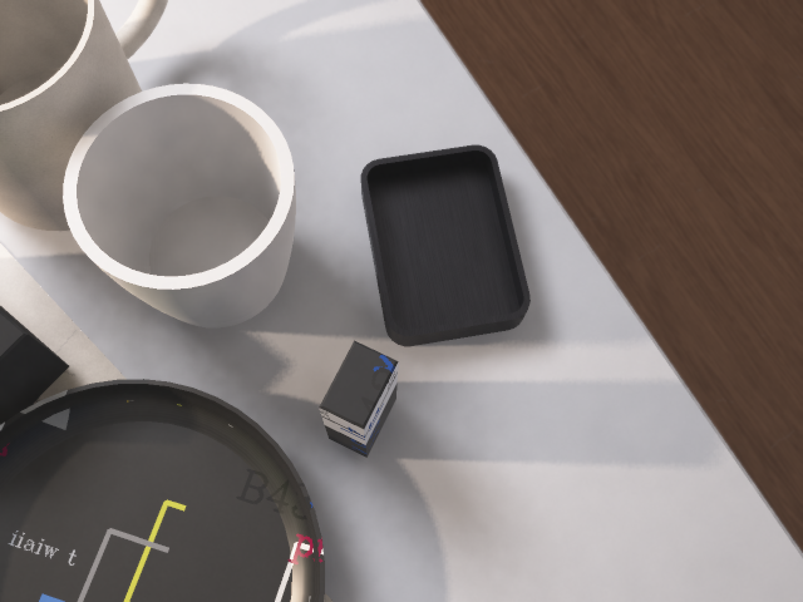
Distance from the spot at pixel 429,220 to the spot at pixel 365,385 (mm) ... 96 mm
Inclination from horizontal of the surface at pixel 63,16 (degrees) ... 90 degrees
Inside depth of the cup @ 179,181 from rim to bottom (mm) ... 58 mm
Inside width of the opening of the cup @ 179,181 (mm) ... 63 mm
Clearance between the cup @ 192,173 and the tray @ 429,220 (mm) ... 29 mm
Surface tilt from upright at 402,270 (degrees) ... 90 degrees
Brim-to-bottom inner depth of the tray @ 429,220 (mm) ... 11 mm
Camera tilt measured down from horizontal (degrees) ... 70 degrees
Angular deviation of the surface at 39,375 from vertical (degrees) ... 0 degrees
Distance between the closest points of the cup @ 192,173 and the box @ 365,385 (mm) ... 37 mm
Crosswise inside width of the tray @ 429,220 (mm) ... 48 mm
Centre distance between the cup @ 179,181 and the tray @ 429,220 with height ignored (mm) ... 85 mm
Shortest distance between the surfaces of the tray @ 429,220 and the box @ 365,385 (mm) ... 19 mm
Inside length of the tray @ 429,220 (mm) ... 67 mm
